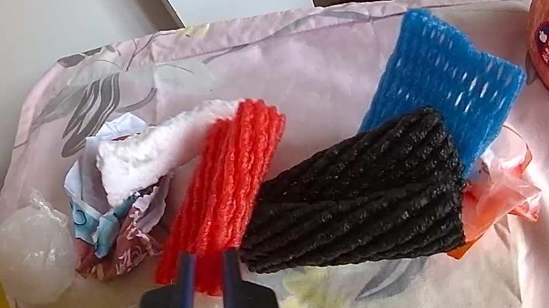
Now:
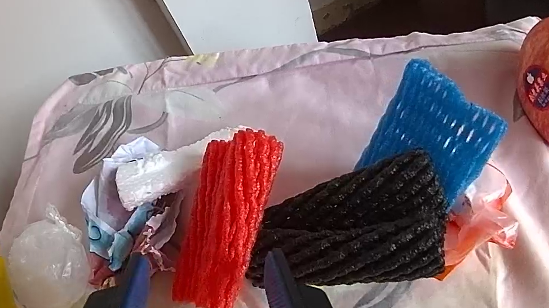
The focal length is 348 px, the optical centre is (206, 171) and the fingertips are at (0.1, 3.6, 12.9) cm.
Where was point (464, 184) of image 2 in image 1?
[482, 146]
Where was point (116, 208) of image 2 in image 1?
[102, 189]
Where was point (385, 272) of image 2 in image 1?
[398, 246]
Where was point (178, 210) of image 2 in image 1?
[167, 189]
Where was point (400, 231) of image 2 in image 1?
[413, 196]
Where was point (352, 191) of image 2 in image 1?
[353, 158]
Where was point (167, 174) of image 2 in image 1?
[155, 152]
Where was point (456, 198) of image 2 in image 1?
[474, 163]
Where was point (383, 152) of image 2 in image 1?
[386, 114]
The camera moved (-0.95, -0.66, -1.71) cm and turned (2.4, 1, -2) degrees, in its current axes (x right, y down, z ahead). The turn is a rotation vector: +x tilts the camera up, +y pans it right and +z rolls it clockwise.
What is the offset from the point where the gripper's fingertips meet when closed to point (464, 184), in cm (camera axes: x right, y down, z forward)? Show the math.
Same point in image 1: (482, 146)
Lens distortion: too large to triangulate
Depth by eye: about 11.9 cm
Right of the camera: about 11.1 cm
Down from the camera: about 0.6 cm
From the fingertips = (right, down, depth) - fingertips = (11.1, 0.6, 11.9) - (0.1, 3.6, 12.9) = (11.0, -3.0, -1.0) cm
If I closed now, would that point be between the fingertips? no
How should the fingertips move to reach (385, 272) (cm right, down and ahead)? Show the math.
Same point in image 1: (398, 246)
Lens distortion: too large to triangulate
Depth by eye: about 11.6 cm
Right of the camera: about 6.8 cm
Down from the camera: about 3.9 cm
From the fingertips = (right, down, depth) - fingertips = (6.8, 3.9, 11.6) - (0.1, 3.6, 12.9) = (6.7, 0.3, -1.3) cm
If I closed now, would that point be between the fingertips? no
